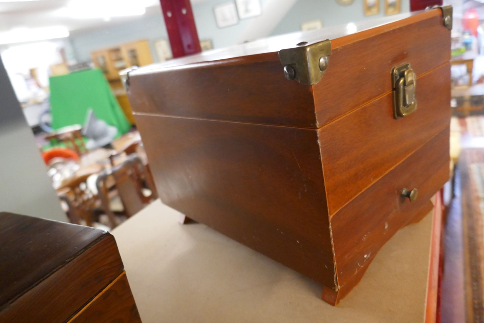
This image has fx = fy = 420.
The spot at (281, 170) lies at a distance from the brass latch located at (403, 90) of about 14.7 cm.
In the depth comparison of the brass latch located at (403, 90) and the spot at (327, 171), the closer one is the spot at (327, 171).
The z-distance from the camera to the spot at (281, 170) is 38.7 cm.
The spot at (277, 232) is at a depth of 42.6 cm.
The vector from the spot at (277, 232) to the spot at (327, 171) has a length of 9.9 cm.
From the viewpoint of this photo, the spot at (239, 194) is 44.8 cm away.
